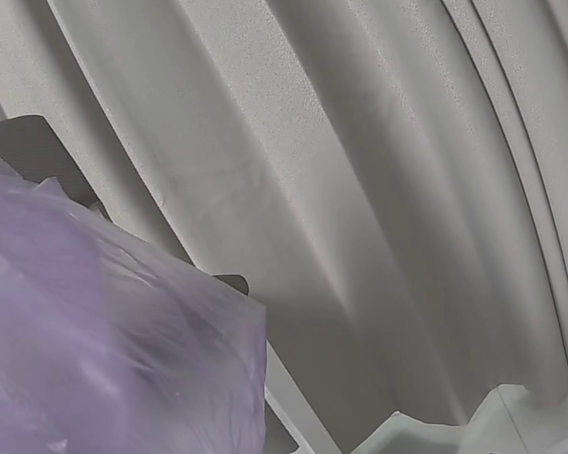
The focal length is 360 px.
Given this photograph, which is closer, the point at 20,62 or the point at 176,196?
the point at 176,196

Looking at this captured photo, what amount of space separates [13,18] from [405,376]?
866 mm

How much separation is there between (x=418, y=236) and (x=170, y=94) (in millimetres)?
380

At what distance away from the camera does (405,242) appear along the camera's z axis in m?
0.447

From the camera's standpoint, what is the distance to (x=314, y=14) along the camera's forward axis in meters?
0.423

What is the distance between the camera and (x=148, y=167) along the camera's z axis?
0.465 m

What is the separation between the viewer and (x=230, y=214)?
49.6cm

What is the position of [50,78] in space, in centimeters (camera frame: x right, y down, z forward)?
(-36.6, -24.3, 51.3)

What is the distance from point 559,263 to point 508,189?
13.2cm

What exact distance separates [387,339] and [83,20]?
2.056ft

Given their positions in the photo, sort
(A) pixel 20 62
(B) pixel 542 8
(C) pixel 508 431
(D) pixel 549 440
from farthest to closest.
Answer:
1. (A) pixel 20 62
2. (C) pixel 508 431
3. (D) pixel 549 440
4. (B) pixel 542 8

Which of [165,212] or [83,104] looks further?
[83,104]

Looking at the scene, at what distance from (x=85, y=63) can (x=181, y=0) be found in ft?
0.519

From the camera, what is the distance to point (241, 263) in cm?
49.6

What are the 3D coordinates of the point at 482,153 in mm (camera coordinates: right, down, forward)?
(218, -87, 374)

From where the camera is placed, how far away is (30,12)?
0.499m

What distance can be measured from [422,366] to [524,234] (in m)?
0.234

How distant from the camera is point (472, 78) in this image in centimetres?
35.9

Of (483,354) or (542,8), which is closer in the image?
(542,8)

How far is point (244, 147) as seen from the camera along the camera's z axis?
20.08 inches

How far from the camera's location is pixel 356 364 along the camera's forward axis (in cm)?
56.3

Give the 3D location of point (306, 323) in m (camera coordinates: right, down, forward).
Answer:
(0.034, 0.143, 0.529)

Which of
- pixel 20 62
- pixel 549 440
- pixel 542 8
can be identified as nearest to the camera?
pixel 542 8
